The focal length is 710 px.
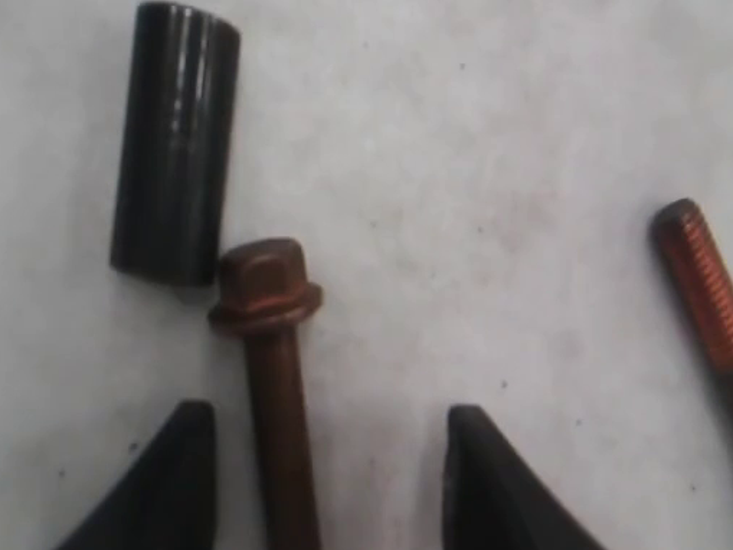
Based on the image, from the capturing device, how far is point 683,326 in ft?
0.464

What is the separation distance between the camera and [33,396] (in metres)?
0.123

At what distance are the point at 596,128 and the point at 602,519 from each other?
0.075m

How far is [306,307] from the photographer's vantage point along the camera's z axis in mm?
116

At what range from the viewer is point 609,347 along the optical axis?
13.9cm

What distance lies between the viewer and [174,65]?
0.108 m

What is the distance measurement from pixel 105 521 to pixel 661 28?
12.3 cm

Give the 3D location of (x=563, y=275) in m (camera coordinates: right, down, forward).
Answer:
(0.037, 0.000, 0.136)

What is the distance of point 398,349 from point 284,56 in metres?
0.057

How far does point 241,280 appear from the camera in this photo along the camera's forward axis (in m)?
0.112

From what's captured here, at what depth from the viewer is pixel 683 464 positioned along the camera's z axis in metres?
0.145

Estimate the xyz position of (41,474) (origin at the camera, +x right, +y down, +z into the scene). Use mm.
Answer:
(-56, 34, 124)

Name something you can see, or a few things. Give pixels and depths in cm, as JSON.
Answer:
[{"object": "black sleeve", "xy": [173, 140], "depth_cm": 10.9}, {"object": "copper bolt", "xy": [277, 429], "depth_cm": 11.9}]

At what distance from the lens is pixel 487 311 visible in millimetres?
134
